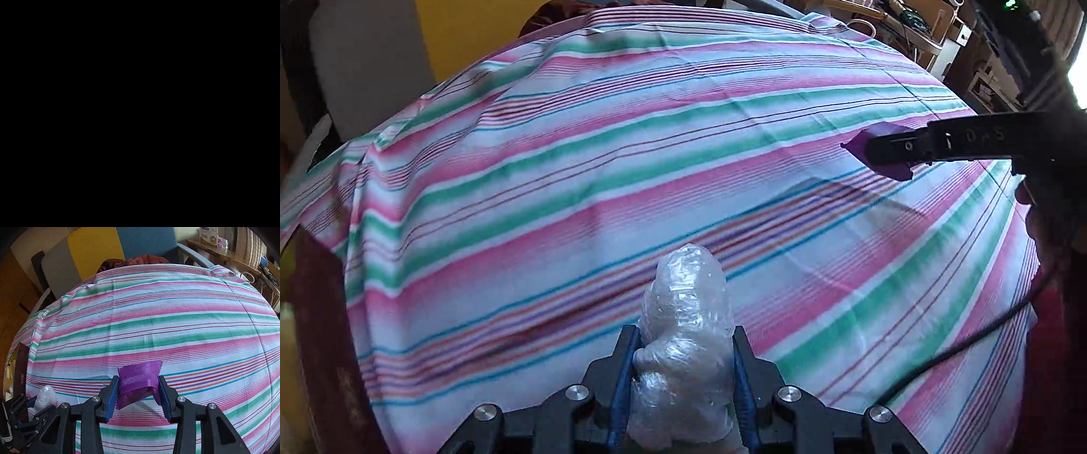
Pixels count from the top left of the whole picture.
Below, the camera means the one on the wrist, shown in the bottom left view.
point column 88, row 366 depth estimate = 17.2 centimeters.
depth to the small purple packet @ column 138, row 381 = 9.7 centimeters.
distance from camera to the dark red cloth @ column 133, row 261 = 35.7 centimeters.
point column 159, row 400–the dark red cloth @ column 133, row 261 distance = 46.4 centimeters.
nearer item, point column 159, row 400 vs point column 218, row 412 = Point column 218, row 412.
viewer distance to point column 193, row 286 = 22.6 centimeters.
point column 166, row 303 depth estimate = 21.0 centimeters.
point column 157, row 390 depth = 9.6 centimeters.
